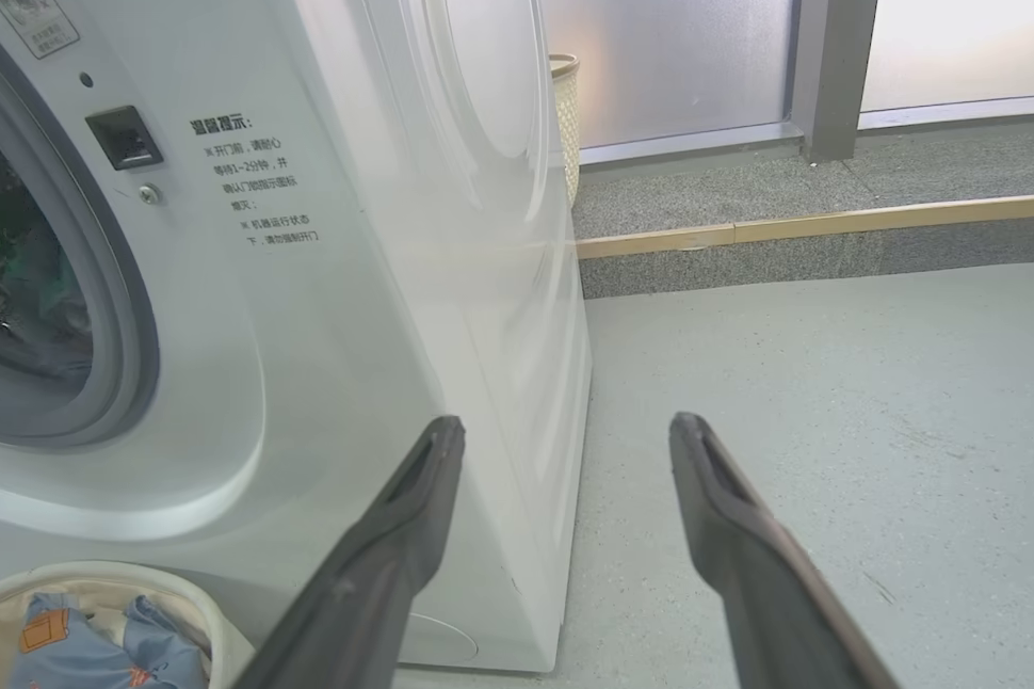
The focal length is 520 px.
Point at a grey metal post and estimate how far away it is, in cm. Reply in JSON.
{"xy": [831, 58], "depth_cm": 88.4}
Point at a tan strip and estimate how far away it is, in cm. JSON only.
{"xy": [953, 213], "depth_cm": 80.3}
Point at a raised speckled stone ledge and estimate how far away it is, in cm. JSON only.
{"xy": [845, 261], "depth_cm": 86.9}
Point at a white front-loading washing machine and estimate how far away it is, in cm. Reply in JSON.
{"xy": [400, 293], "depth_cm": 21.2}
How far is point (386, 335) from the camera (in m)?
0.220
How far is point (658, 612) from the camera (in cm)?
49.4
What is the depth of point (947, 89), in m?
0.977
